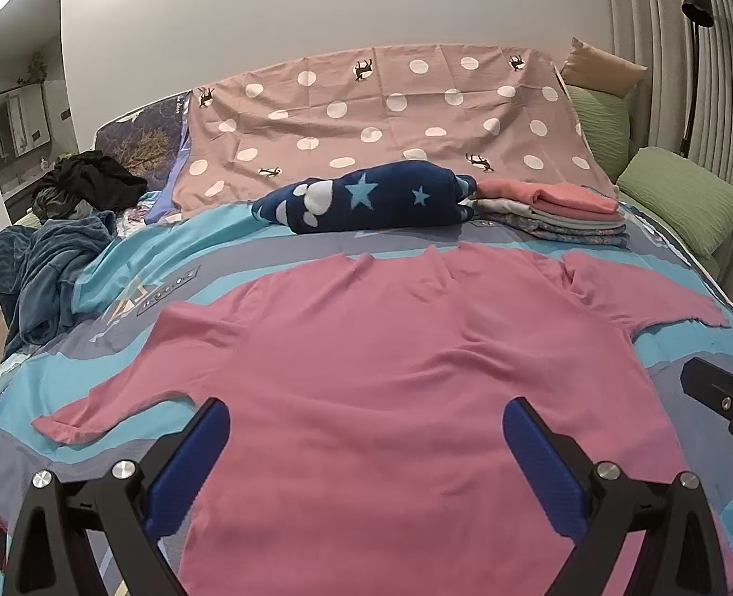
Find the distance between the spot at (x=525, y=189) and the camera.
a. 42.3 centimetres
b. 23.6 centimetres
a. 42.3 centimetres
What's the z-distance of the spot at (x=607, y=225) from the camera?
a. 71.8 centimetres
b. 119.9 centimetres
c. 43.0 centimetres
c. 43.0 centimetres
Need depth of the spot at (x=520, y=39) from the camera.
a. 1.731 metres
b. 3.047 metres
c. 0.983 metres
c. 0.983 metres
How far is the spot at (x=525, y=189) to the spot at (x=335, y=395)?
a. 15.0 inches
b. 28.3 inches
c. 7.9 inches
a. 15.0 inches
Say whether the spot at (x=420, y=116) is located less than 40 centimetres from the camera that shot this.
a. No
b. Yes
a. No
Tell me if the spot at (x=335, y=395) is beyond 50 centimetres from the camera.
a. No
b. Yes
a. No
